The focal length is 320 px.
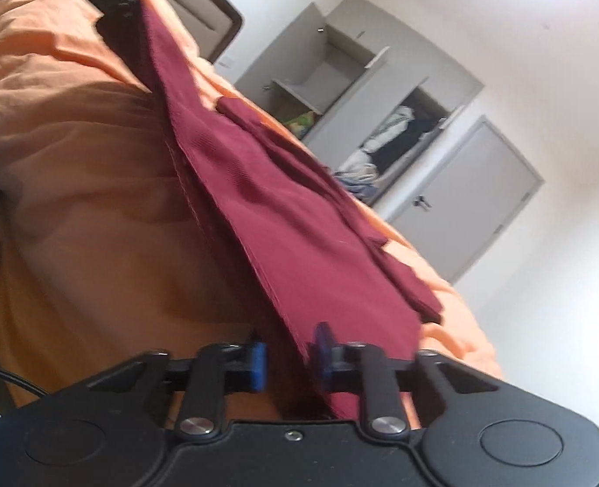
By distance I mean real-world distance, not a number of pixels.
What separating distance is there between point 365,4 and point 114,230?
12.314 feet

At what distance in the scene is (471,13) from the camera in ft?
6.830

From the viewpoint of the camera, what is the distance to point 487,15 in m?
1.950

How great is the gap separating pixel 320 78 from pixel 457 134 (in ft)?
5.635

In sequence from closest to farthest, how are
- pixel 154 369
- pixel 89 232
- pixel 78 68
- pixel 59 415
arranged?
pixel 59 415 → pixel 154 369 → pixel 89 232 → pixel 78 68

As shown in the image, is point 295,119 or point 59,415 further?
point 295,119

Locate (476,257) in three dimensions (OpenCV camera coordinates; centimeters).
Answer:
(164.9, 11.7, 275.6)

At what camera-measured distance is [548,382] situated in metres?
1.225

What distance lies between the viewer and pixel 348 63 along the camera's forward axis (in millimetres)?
3383

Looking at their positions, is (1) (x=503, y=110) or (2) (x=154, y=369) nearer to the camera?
(2) (x=154, y=369)

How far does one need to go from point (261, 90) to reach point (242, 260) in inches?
138.36

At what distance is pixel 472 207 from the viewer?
8.978ft

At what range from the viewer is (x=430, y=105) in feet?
9.263

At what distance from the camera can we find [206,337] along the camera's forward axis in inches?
5.68

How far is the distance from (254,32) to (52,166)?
2984mm

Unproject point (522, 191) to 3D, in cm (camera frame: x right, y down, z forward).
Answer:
(210.5, -50.3, 256.8)

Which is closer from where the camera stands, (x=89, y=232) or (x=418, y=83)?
(x=89, y=232)

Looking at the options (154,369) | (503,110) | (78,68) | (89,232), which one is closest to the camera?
(154,369)

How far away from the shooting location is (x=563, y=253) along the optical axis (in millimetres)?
1962

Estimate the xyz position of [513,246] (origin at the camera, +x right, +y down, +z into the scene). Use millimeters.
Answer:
(2006, 16, 2633)

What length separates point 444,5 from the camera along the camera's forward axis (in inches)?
89.44

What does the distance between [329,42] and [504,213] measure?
2667 millimetres

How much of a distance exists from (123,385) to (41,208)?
0.495 ft
